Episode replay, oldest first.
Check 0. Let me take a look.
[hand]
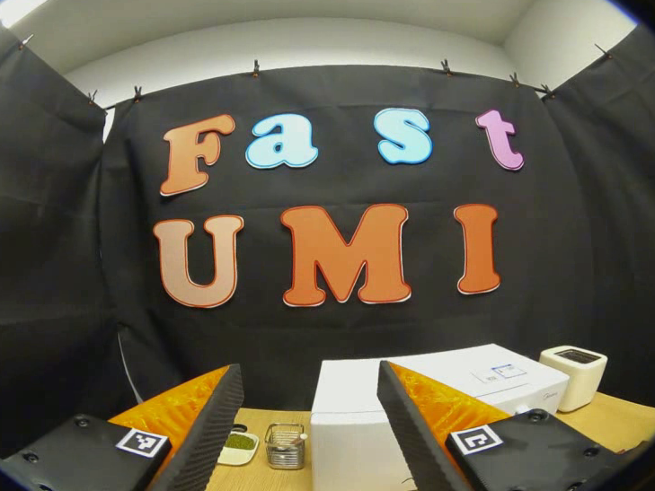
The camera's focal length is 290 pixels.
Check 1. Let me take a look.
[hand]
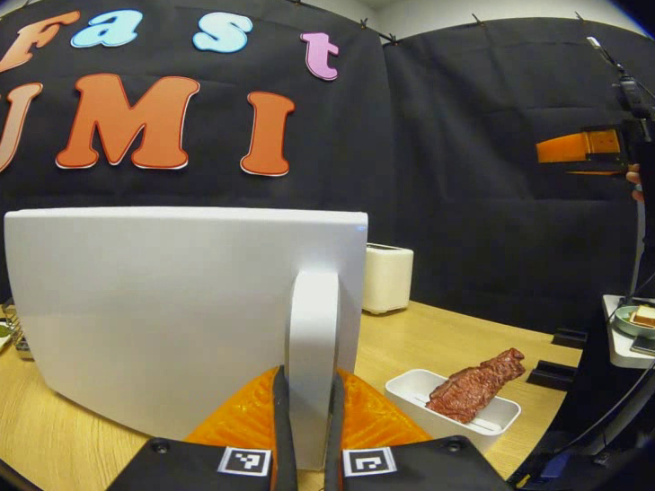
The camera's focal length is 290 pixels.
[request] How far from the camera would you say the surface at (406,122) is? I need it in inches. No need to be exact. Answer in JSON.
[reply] {"result_in": 44}
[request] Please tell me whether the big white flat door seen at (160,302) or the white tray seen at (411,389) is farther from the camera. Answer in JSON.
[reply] {"result": "white tray"}
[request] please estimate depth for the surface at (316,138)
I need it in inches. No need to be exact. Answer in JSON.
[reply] {"result_in": 36}
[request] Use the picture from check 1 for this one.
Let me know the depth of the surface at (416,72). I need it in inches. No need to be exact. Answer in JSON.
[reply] {"result_in": 42}
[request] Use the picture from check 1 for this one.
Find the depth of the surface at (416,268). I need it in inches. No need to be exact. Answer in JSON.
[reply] {"result_in": 42}
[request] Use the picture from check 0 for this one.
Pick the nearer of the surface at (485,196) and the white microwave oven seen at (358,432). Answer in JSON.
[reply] {"result": "white microwave oven seen at (358,432)"}
